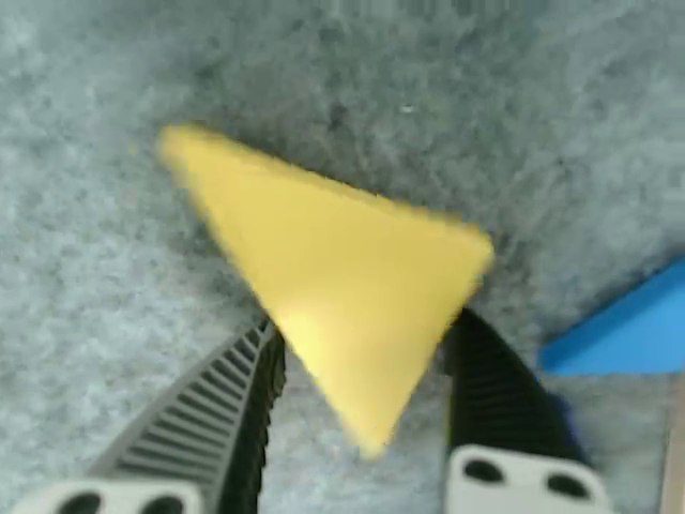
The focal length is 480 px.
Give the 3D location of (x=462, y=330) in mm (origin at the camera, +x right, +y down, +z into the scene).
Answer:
(28, 16, 110)

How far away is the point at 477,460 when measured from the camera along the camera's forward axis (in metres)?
0.07

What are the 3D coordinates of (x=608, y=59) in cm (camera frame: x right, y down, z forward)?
(4.8, -3.6, 8.7)

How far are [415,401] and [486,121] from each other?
2.75 inches

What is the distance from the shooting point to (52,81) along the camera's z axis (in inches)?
3.24

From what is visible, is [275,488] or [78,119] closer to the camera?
[78,119]

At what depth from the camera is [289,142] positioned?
0.295 ft

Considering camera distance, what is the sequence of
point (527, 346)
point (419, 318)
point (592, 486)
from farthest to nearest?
point (527, 346)
point (419, 318)
point (592, 486)

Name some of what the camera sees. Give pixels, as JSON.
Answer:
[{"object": "yellow triangle", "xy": [332, 268]}]

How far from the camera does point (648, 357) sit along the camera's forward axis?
11.2cm

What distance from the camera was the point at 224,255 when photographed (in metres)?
0.10

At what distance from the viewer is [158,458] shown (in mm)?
79

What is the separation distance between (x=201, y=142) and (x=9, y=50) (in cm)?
3.5

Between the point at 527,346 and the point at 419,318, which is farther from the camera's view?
the point at 527,346

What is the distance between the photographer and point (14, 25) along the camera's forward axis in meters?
0.08

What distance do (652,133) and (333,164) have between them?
0.06 m

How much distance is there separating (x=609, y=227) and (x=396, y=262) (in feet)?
0.16

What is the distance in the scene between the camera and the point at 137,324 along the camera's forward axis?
0.11m
